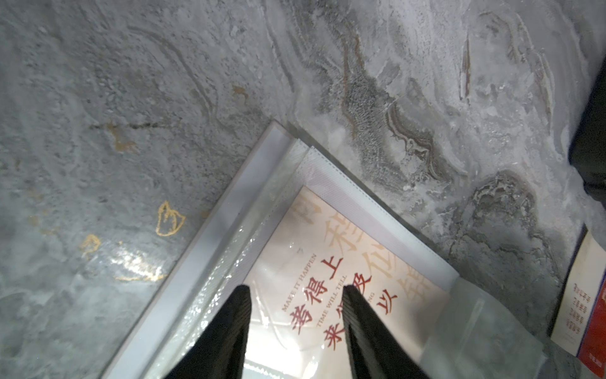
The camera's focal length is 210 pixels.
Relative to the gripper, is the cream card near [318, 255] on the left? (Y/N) N
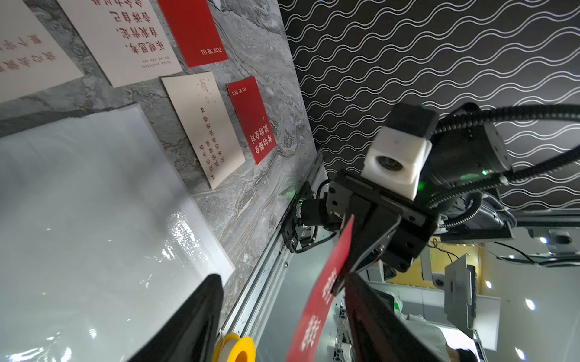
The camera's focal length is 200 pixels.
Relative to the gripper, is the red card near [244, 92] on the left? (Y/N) Y
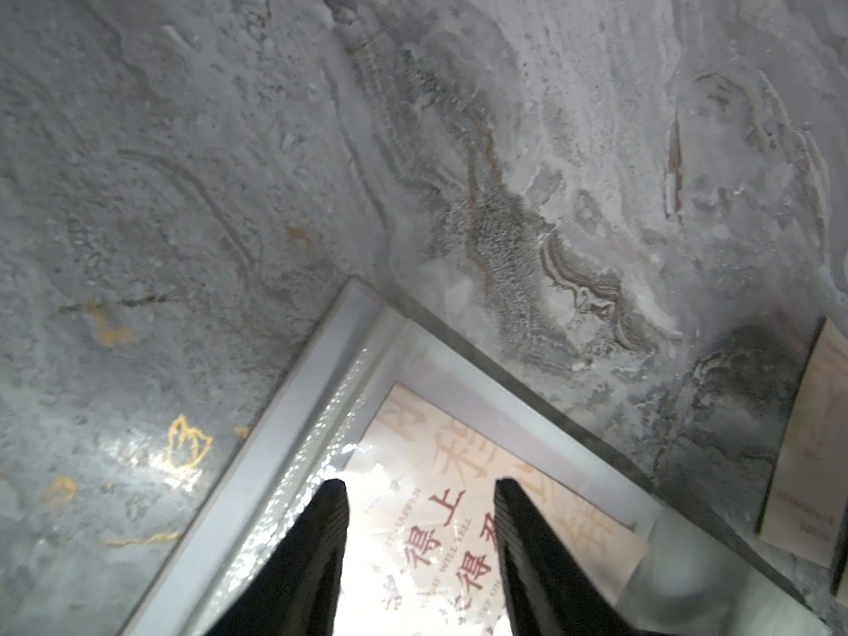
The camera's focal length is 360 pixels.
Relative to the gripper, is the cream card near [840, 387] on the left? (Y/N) N
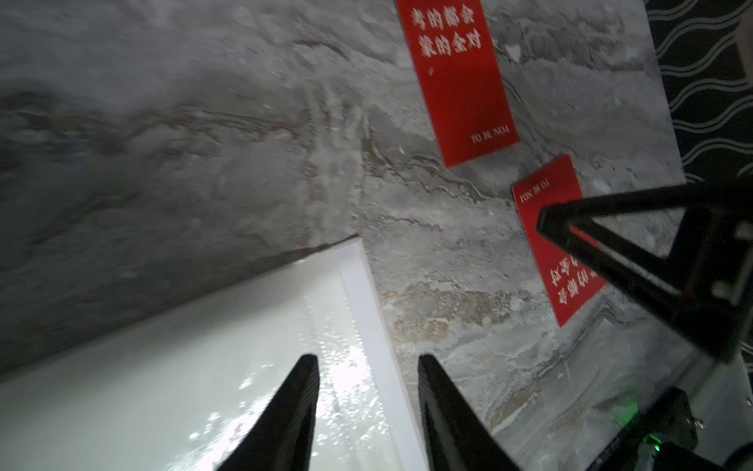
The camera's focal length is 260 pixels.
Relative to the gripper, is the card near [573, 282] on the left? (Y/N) N
